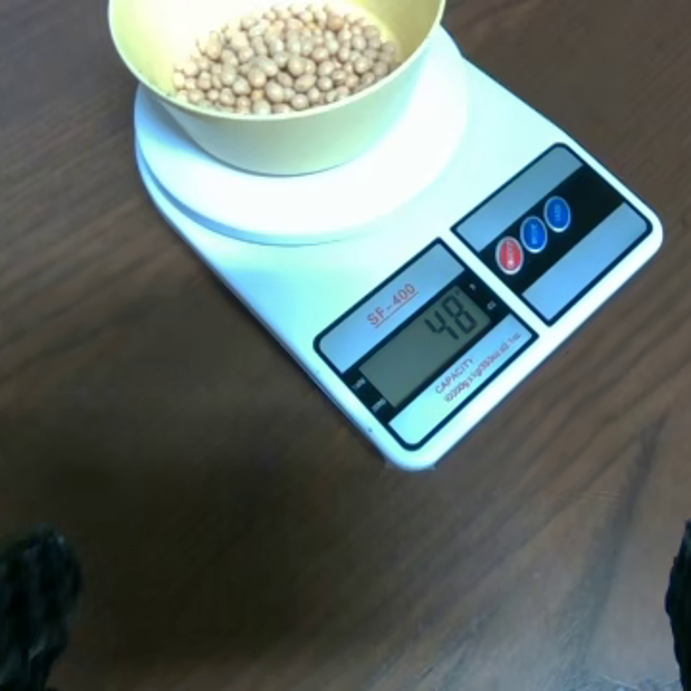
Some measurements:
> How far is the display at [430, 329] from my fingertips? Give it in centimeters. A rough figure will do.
15
